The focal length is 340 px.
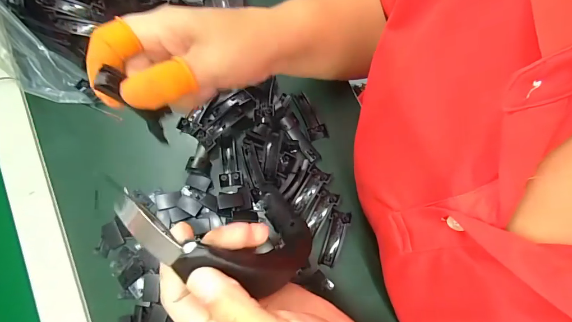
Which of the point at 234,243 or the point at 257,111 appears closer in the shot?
the point at 234,243

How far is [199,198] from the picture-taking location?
0.35 m

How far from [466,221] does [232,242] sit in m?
0.14

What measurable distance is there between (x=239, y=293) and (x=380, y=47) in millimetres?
221

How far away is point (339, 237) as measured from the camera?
351 millimetres

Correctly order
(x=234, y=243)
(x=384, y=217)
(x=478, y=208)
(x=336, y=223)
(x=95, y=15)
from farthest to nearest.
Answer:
(x=95, y=15)
(x=336, y=223)
(x=384, y=217)
(x=478, y=208)
(x=234, y=243)

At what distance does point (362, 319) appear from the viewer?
33.2cm

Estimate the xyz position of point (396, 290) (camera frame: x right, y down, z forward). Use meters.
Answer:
(0.083, 0.097, 0.248)

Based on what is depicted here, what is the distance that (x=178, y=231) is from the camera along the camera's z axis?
0.18 metres

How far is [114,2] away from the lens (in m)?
0.39

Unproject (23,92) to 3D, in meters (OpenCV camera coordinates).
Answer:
(-0.276, -0.071, 0.356)

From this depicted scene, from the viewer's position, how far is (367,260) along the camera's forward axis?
0.35m

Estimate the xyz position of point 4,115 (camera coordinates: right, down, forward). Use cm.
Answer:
(-30.1, -4.9, 36.0)

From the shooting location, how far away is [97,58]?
196 millimetres

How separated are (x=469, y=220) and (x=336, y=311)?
0.339ft

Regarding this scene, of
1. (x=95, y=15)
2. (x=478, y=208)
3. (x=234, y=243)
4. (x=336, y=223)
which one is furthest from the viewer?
(x=95, y=15)

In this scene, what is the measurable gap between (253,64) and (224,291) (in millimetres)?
146

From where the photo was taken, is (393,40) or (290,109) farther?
(290,109)

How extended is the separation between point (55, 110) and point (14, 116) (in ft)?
0.13

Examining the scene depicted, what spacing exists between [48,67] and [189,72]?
27.0cm

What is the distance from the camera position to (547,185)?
0.600 ft

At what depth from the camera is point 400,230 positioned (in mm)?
243

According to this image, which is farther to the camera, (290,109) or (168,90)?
(290,109)
